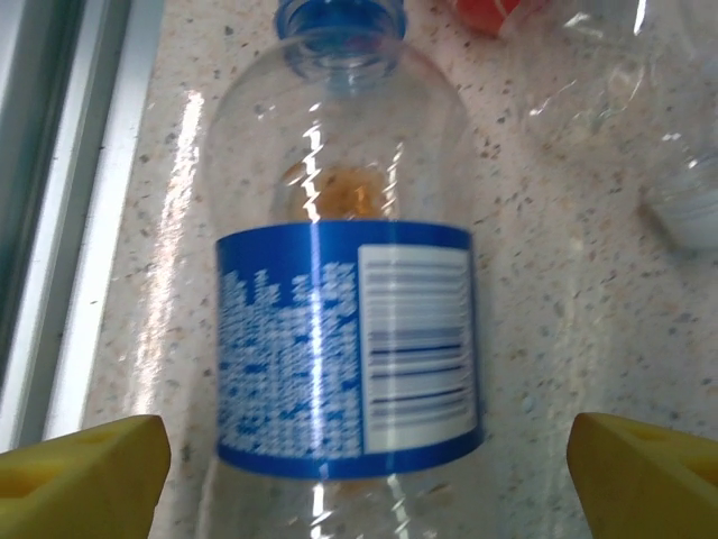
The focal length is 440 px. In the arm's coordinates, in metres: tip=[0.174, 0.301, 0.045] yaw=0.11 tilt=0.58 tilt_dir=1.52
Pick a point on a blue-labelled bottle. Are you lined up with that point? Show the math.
Blue-labelled bottle: at (373, 463)
Going straight down, the gripper lands at: (367, 437)
Error right in the picture ≈ -0.002 m
Error up in the picture ≈ 0.003 m
Picture right, in the arm's axes = (cos(yaw), sin(yaw)) = (cos(0.11), sin(0.11)) = (0.994, 0.110)
Picture up, in the arm's axes = (-sin(yaw), cos(yaw)) = (-0.110, 0.994)
Move = error right × picture right + error up × picture up = -0.002 × (0.994, 0.110) + 0.003 × (-0.110, 0.994) = (-0.002, 0.003) m
Goal = tip + move = (0.174, 0.301) + (-0.002, 0.003) = (0.172, 0.304) m
Length of the move = √((-0.002)² + 0.003²) = 0.004 m
Lined up (within 0.02 m)? 0.004 < 0.02, so yes
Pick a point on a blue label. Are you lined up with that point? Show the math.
Blue label: at (348, 373)
Going straight down, the gripper lands at: (367, 437)
Error right in the picture ≈ -0.005 m
Error up in the picture ≈ 0.017 m
Picture right, in the arm's axes = (cos(yaw), sin(yaw)) = (cos(0.11), sin(0.11)) = (0.994, 0.110)
Picture up, in the arm's axes = (-sin(yaw), cos(yaw)) = (-0.110, 0.994)
Move = error right × picture right + error up × picture up = -0.005 × (0.994, 0.110) + 0.017 × (-0.110, 0.994) = (-0.007, 0.016) m
Goal = tip + move = (0.174, 0.301) + (-0.007, 0.016) = (0.167, 0.317) m
Length of the move = √((-0.007)² + 0.016²) = 0.017 m
Lined up (within 0.02 m)? 0.017 < 0.02, so yes
